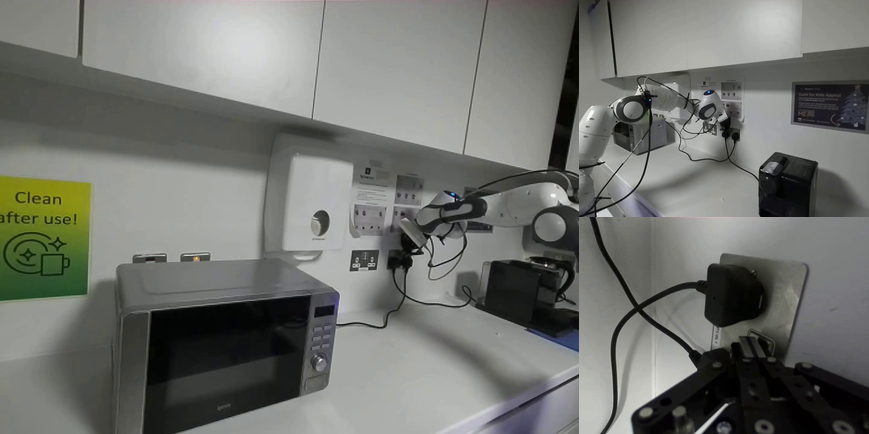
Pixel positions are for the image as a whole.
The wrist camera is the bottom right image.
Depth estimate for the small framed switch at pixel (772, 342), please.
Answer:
The depth is 6 in.
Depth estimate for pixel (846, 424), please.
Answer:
The depth is 3 in.
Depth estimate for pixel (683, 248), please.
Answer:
The depth is 9 in.
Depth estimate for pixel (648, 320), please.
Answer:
The depth is 10 in.
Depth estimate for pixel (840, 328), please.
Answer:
The depth is 5 in.
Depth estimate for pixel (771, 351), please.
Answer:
The depth is 6 in.
